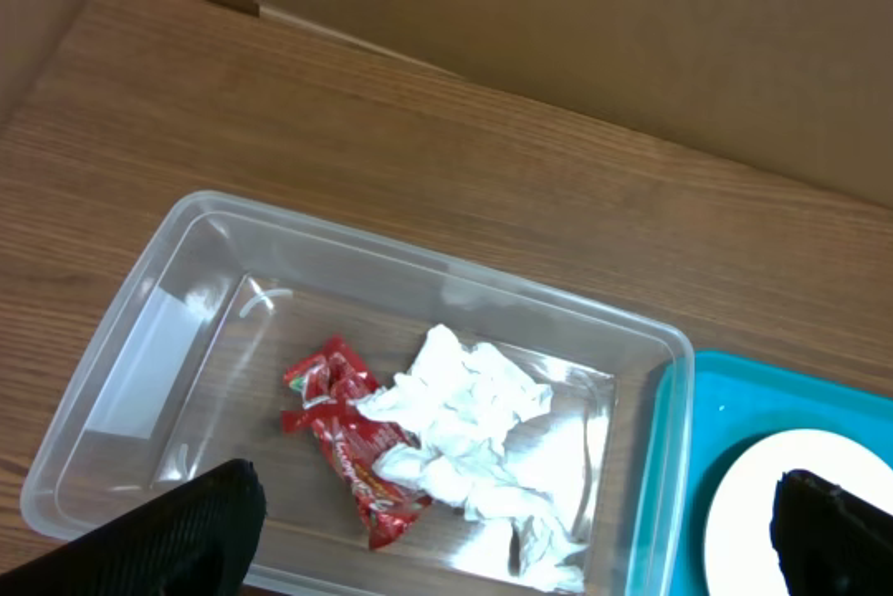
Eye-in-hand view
fingertips to the red wrapper, forward component along the gripper's pointing direction only?
A) 328 millimetres
B) 190 millimetres
=> B)
How far do I shift left or right to line up with the red wrapper?
A) 107 millimetres to the right
B) 107 millimetres to the left
=> B)
